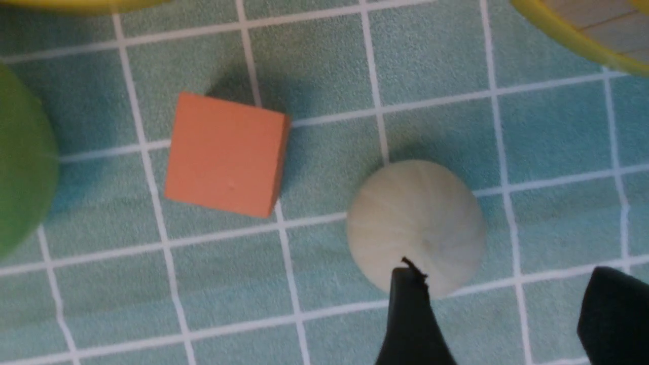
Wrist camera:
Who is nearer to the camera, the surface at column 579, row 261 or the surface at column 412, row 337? surface at column 412, row 337
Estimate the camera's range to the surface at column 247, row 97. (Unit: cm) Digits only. 18.6
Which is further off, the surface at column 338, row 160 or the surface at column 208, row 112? surface at column 338, row 160
